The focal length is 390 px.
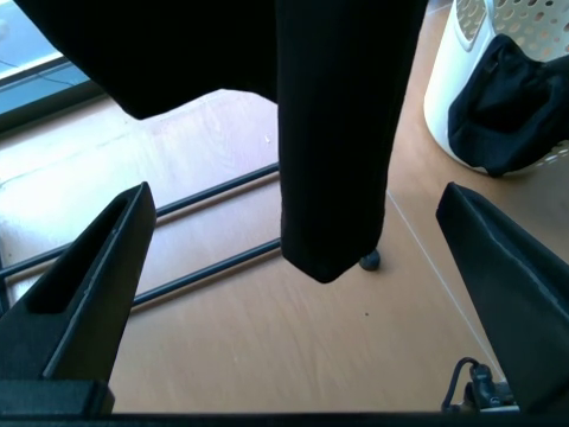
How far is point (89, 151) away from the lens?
0.93 meters

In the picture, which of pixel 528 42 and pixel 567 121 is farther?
pixel 528 42

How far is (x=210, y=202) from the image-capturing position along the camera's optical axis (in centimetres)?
88.2

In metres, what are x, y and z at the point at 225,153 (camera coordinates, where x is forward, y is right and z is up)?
(0.925, -0.139, 0.143)

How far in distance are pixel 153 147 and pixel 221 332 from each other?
469 mm

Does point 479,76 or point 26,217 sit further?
point 26,217

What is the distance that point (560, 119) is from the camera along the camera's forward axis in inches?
23.34

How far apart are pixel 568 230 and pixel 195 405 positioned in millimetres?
855

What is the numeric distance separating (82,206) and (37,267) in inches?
6.34

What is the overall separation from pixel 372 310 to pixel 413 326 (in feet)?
0.28

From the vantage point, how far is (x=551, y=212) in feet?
2.84

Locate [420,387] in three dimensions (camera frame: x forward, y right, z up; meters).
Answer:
(0.740, 0.259, -0.331)

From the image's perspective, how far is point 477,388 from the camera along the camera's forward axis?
0.58 m

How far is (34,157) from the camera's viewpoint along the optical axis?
922 millimetres

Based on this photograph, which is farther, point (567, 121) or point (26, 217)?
point (26, 217)

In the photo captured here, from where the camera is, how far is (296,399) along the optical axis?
0.73 meters

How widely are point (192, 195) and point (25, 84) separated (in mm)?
515

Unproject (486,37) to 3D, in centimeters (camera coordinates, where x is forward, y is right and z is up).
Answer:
(59.3, 30.7, 26.7)

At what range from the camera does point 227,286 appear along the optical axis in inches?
32.01

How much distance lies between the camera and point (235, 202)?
2.898ft

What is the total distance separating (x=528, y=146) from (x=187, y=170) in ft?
2.23
